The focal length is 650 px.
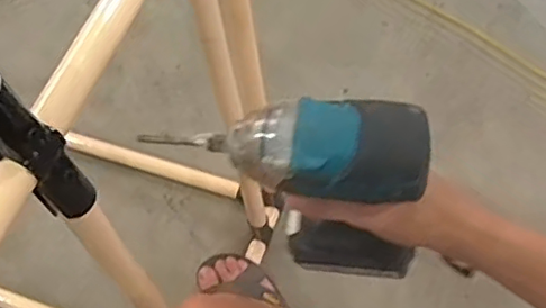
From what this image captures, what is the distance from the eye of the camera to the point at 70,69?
0.436 m

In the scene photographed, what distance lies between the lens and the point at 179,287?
1030mm

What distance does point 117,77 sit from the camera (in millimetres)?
1246

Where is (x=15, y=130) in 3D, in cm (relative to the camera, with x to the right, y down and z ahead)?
(-15.6, -1.4, 39.6)

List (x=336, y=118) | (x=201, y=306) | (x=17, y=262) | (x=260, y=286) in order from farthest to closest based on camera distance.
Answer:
(x=17, y=262) > (x=260, y=286) > (x=201, y=306) > (x=336, y=118)

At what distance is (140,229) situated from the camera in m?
1.110

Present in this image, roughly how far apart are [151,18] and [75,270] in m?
0.502

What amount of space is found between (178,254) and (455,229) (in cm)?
69.7

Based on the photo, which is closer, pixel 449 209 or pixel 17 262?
pixel 449 209

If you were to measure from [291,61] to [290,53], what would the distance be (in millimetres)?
19

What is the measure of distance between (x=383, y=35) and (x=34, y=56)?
67.5cm

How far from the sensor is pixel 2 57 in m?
1.264

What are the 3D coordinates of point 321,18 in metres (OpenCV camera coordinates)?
(0.096, -0.265, 1.273)

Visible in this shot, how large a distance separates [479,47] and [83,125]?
0.764 m

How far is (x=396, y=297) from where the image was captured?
0.984m

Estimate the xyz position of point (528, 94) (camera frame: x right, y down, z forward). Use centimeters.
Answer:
(46.8, -10.8, 119.1)

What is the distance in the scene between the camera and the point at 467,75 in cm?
121.1

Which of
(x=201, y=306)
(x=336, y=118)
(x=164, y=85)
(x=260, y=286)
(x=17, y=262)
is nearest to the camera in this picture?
(x=336, y=118)

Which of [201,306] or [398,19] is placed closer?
[201,306]

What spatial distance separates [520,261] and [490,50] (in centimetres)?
89.0

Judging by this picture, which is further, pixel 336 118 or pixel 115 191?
pixel 115 191

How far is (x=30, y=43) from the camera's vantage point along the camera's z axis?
1239 millimetres

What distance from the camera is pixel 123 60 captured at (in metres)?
1.254
